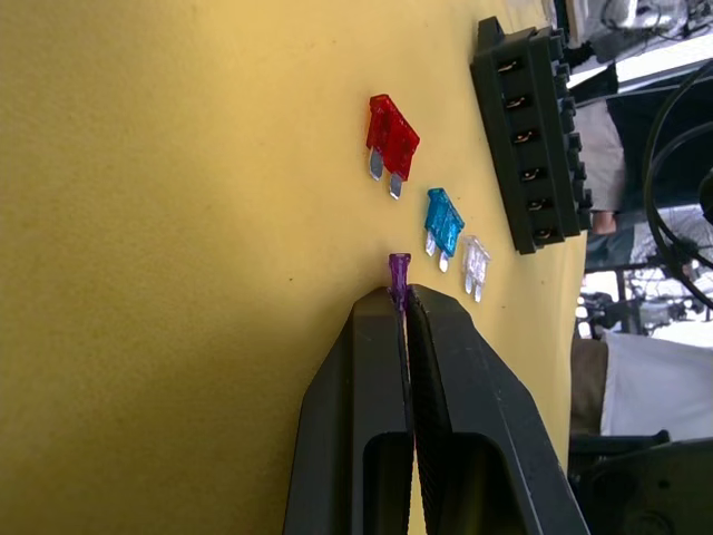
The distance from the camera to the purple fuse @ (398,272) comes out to 0.097m.
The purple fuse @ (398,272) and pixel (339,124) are 0.035m apart.
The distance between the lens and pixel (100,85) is 0.056m.
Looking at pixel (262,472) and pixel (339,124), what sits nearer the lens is pixel (262,472).
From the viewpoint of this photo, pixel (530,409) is 0.065m away.
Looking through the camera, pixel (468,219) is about 0.158m away.
